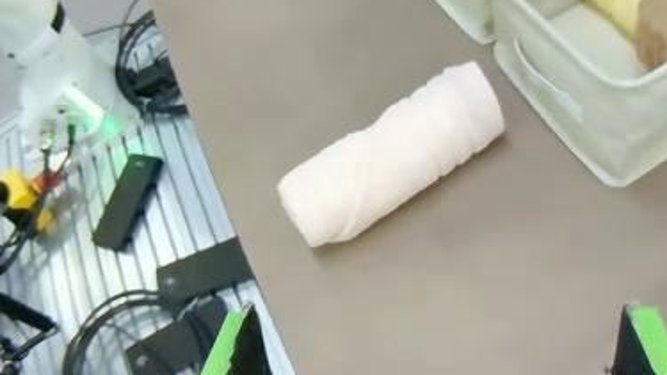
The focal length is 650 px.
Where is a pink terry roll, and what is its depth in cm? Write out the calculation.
Position in the image: (342, 191)
Edge pixels: (294, 222), (493, 92)
Apparent span = sqrt((493 - 294)**2 + (222 - 92)**2) = 238 px
True span ~ 21.4 cm
Distance from the camera = focal length * true span / apparent span = 650 * 21.4 / 238 = 58.4 cm
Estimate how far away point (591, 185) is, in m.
0.590
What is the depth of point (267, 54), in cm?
76.6
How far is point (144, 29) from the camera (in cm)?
102.7
